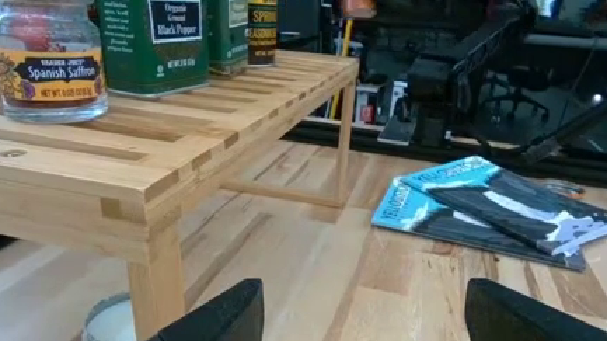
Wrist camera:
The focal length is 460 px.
**Question:** Compared with the jaws, is the saffron jar on the left or the right? Reply in plain English.
**Answer:** Left, no doubt.

**Question:** What distance along the pointing axis separates the jaws from the saffron jar? Round it. Reply in plain English.
**Answer:** 0.09 m from the fingertips.

